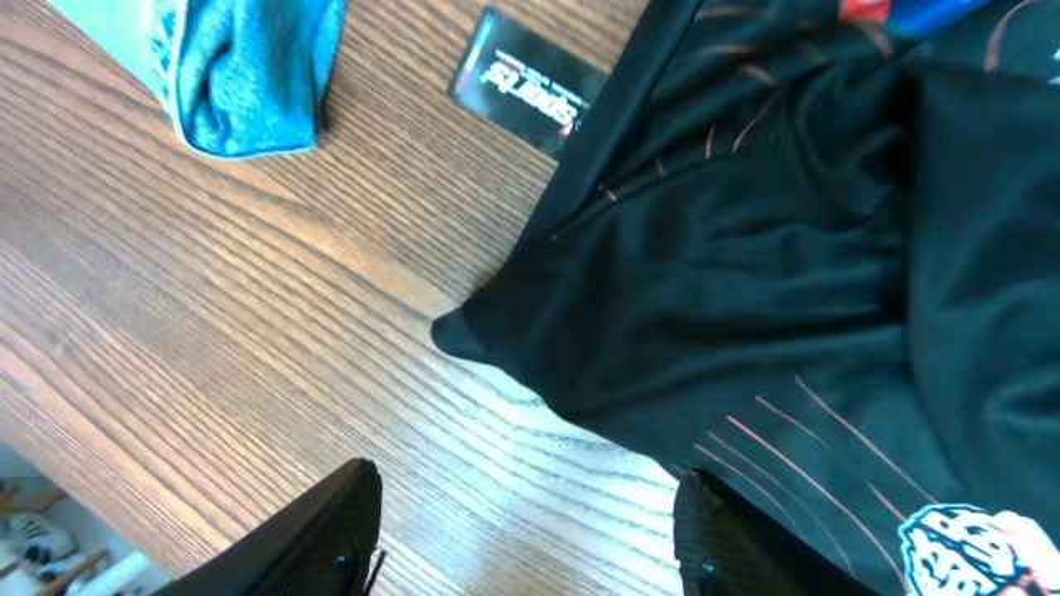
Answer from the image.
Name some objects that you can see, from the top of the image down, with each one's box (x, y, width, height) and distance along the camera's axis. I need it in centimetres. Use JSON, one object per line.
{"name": "light blue cloth", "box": [50, 0, 296, 159], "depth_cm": 16.7}
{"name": "black cloth", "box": [434, 0, 626, 594], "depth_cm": 15.6}
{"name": "black card", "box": [449, 8, 157, 149], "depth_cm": 17.0}

